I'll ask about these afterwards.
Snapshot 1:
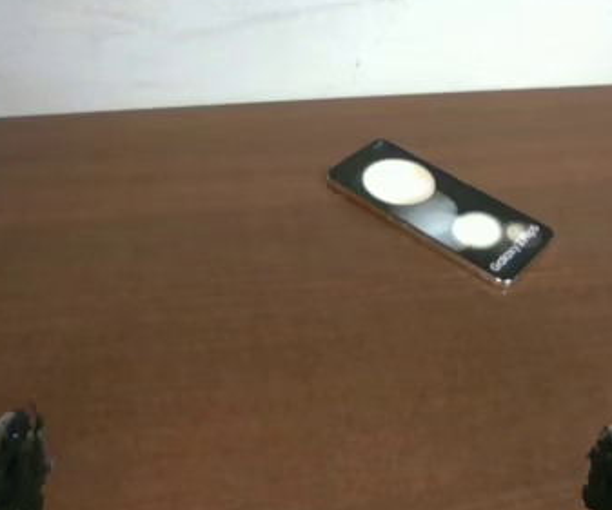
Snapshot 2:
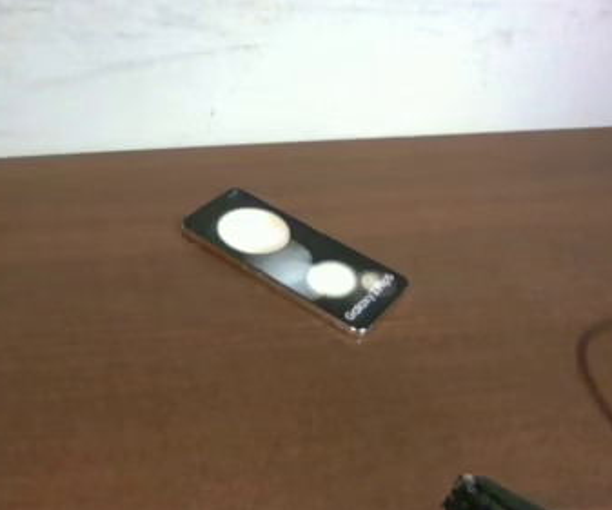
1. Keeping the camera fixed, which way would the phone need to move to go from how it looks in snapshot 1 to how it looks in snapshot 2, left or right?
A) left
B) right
A)
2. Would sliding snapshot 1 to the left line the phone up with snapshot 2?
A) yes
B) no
A)
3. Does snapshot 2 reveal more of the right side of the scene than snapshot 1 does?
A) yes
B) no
A)
